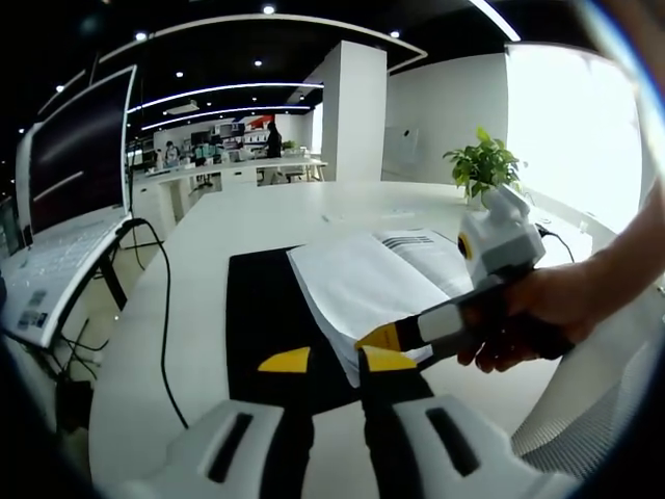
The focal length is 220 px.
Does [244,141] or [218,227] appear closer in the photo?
[218,227]

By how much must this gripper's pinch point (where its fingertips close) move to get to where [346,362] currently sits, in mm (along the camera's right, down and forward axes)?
(8, 56, 86)

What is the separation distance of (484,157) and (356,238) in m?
0.75

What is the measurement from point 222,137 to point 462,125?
4689 mm

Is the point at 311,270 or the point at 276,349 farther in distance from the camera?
the point at 311,270

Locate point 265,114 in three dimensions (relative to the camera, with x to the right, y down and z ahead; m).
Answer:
(-2.193, -4.270, 5.732)

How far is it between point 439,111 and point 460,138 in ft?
1.93

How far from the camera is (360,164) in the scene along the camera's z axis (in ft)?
9.67

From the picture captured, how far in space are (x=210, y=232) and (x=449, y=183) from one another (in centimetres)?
293.6

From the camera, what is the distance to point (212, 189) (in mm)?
4219

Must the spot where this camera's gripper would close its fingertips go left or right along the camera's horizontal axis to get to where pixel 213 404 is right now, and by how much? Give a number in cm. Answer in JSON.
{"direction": "left", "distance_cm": 11.7}

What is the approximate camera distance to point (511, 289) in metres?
0.11

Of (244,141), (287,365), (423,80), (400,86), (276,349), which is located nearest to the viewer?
(287,365)

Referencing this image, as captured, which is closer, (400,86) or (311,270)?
(311,270)

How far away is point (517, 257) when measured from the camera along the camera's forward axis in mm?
120

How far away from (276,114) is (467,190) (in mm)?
6870

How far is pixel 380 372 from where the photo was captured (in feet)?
0.26

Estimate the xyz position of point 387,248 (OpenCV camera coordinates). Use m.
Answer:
(0.100, -0.002, 0.412)

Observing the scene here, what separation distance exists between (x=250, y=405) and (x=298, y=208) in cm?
65.9

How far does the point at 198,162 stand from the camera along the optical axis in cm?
455.6

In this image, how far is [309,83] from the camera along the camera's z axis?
162.68 inches

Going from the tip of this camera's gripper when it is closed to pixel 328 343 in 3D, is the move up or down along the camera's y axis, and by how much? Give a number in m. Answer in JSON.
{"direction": "down", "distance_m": 0.045}

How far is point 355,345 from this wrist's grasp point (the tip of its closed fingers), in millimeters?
78

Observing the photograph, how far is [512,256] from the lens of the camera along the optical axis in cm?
12.3

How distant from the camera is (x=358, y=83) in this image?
234.7 centimetres

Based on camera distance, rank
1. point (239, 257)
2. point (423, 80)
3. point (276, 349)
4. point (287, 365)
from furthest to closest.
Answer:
1. point (423, 80)
2. point (239, 257)
3. point (276, 349)
4. point (287, 365)

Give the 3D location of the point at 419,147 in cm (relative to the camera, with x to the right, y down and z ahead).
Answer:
(130.3, -158.4, 293.6)
